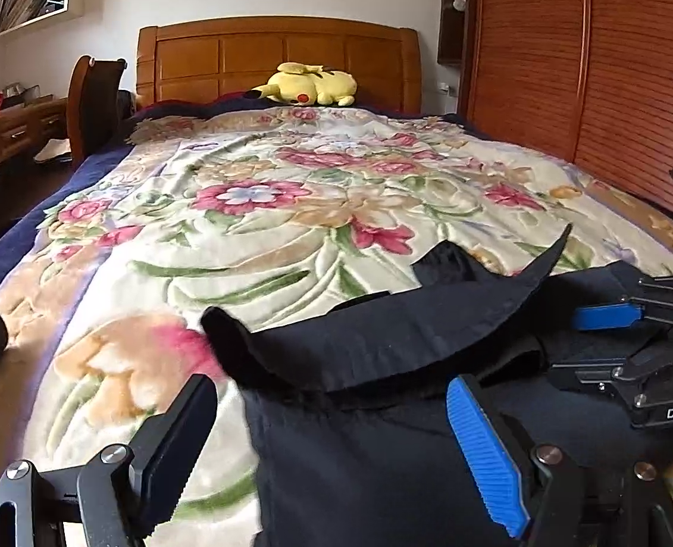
Looking through the camera, the point at (580, 264) is about 448 mm away.
The depth of the point at (209, 450) is 201 mm.
In the real scene, the point at (209, 450) and the point at (206, 178) are separated by 596 mm, point to point.
